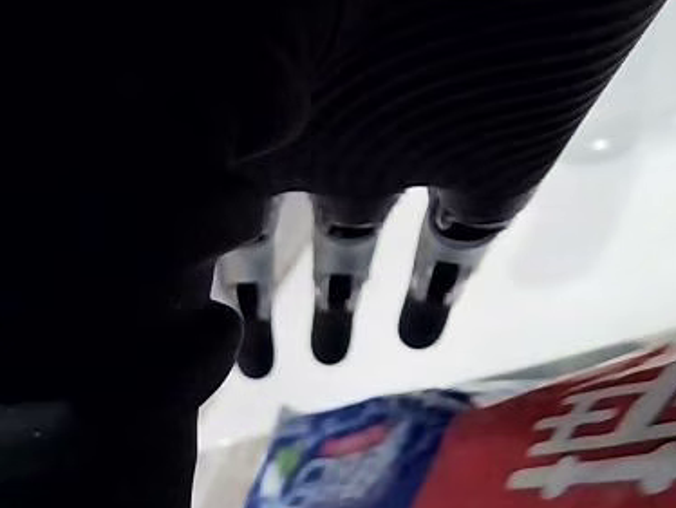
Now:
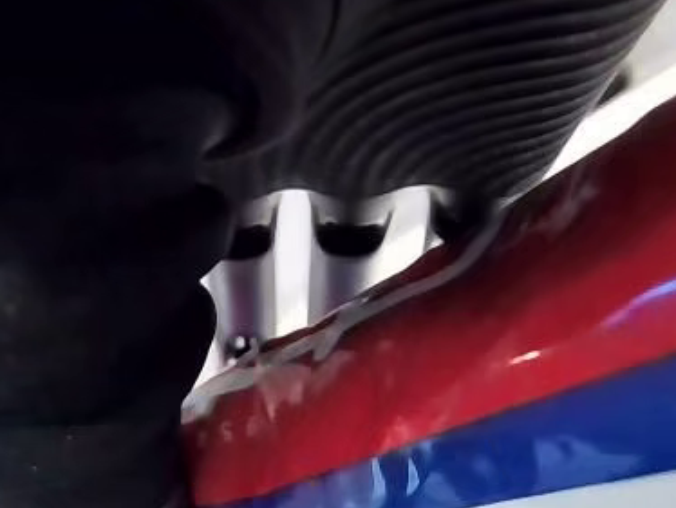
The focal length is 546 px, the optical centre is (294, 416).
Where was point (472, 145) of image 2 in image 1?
on the gripper
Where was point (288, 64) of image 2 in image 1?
on the gripper
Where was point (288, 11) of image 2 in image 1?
on the gripper
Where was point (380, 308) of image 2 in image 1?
moved
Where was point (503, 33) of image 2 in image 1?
on the gripper
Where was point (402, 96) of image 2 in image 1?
on the gripper
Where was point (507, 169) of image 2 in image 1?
on the gripper
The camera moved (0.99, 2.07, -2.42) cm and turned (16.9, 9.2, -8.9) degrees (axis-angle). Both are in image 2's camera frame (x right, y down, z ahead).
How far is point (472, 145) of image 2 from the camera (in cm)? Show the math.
Same point in image 1: it moves with the camera, so can't triangulate
Estimated depth ~ 7.8 cm
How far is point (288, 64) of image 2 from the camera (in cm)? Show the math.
Same point in image 1: it moves with the camera, so can't triangulate
Estimated depth ~ 5.0 cm
